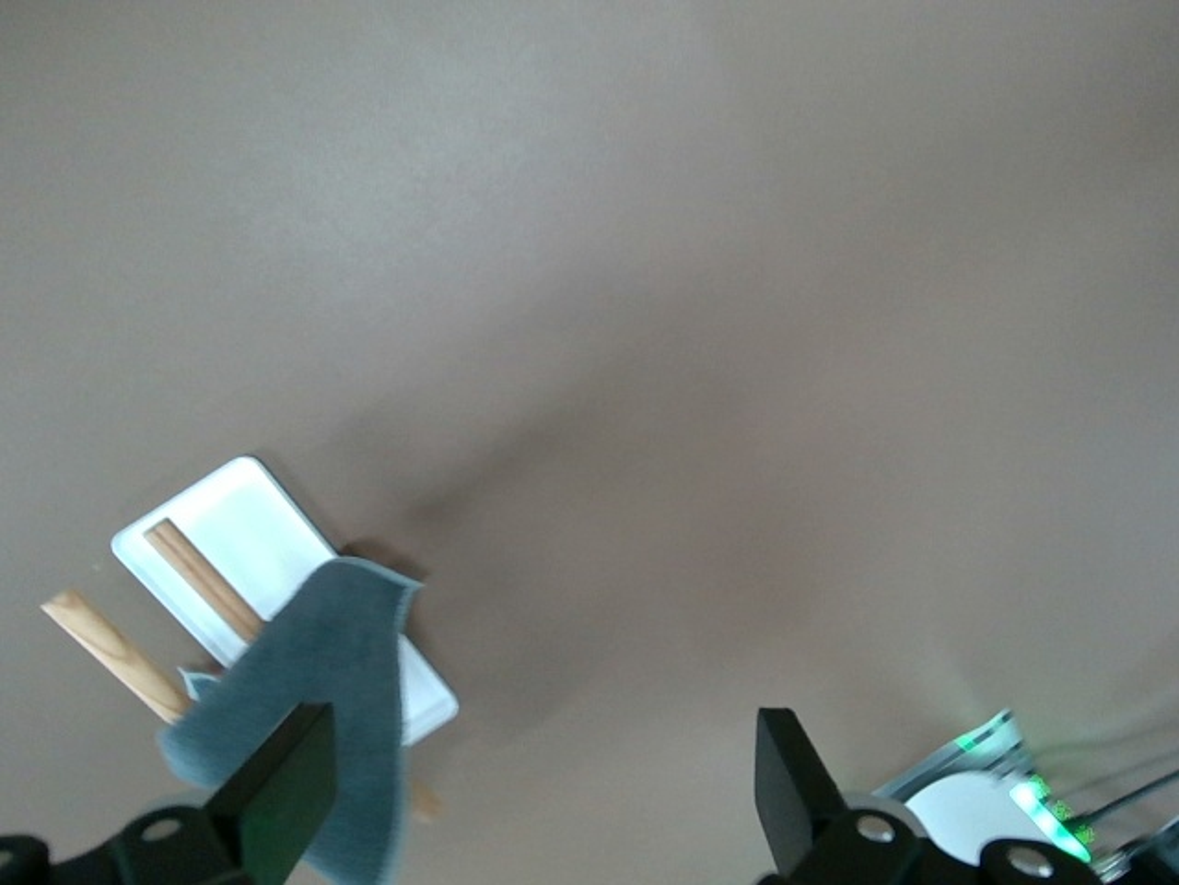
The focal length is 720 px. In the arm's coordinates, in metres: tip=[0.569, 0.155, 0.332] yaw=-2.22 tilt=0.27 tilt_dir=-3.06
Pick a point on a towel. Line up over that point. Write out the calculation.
Towel: pixel (328, 646)
Spot straight below the gripper: (489, 406)
Offset right in the picture ≈ -0.094 m
Offset up in the picture ≈ -0.094 m
Picture right, in the arm's axes = (cos(yaw), sin(yaw)) = (cos(-2.22), sin(-2.22)) = (-0.605, -0.797)
Picture up, in the arm's axes = (-sin(yaw), cos(yaw)) = (0.797, -0.605)
Move = offset right · picture right + offset up · picture up = -0.094 · (-0.605, -0.797) + (-0.094) · (0.797, -0.605) = (-0.018, 0.132) m
New position = tip + move = (0.569, 0.155) + (-0.018, 0.132) = (0.551, 0.287) m
Distance to move = √((-0.018)² + 0.132²) = 0.133 m
Lined up to begin with (within 0.02 m)? 0.133 ≥ 0.02, so no
